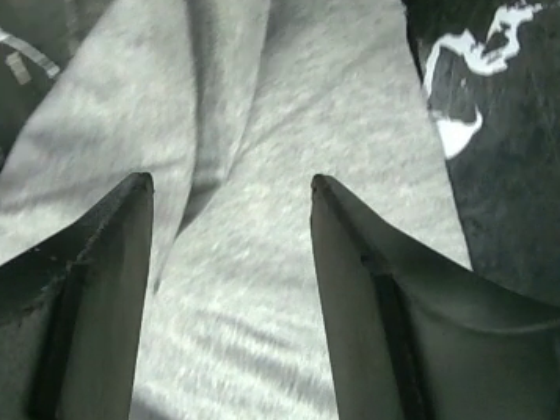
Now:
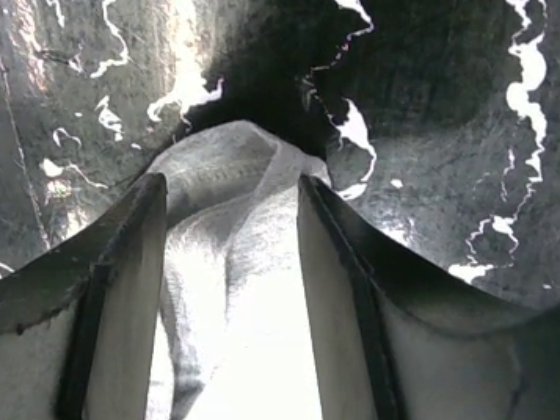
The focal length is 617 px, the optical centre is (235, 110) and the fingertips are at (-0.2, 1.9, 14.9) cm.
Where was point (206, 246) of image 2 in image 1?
out of view
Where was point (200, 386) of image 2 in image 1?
[217, 184]
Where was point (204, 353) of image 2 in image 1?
[227, 138]
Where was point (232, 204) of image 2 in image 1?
out of view
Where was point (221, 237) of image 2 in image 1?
out of view
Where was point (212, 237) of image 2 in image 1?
out of view
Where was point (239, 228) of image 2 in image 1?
out of view
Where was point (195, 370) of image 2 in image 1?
[214, 164]
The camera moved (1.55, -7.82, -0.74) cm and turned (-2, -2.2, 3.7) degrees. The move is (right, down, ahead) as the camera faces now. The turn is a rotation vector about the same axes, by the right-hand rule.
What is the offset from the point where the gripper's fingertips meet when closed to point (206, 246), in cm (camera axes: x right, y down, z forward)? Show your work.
In image 1: out of view, so can't triangulate
Depth ≈ 16.7 cm
Right of the camera = (x - centre x) * depth / focal length = (206 - 235) * 16.7 / 617 = -0.8 cm
Down from the camera = (y - centre y) * depth / focal length = (246 - 110) * 16.7 / 617 = 3.7 cm
From the fingertips = (right, down, depth) - fingertips = (-0.8, 3.7, 16.7) - (-0.2, 1.9, 14.9) = (-0.6, 1.8, 1.8) cm
Is that point where the fingertips would close? no
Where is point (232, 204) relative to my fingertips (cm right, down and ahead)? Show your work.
In image 1: out of view, so can't triangulate
Depth ≈ 16.2 cm
Right of the camera = (x - centre x) * depth / focal length = (232 - 235) * 16.2 / 617 = -0.1 cm
Down from the camera = (y - centre y) * depth / focal length = (204 - 110) * 16.2 / 617 = 2.5 cm
From the fingertips = (right, down, depth) - fingertips = (-0.1, 2.5, 16.2) - (-0.2, 1.9, 14.9) = (0.1, 0.6, 1.3) cm
Is that point where the fingertips would close? maybe
